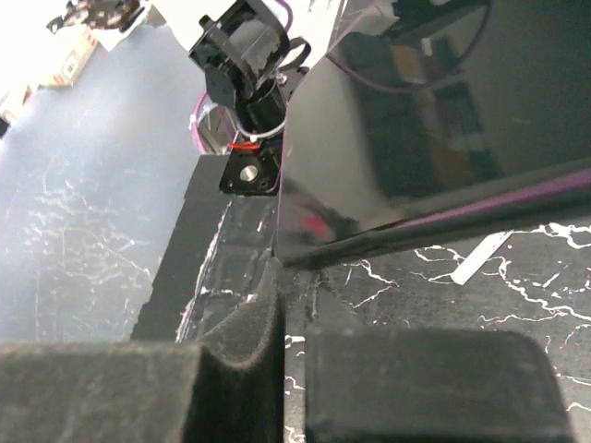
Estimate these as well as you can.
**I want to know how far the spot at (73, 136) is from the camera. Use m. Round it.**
I'd say 0.59 meters.

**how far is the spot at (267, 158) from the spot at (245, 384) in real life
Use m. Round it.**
I get 0.42 meters.

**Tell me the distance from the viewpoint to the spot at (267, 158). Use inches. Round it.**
18 inches or so.

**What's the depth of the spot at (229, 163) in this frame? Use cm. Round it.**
About 47 centimeters.

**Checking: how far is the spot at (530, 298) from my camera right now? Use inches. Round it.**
About 12 inches from the camera.

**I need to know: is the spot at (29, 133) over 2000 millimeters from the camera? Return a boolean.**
False

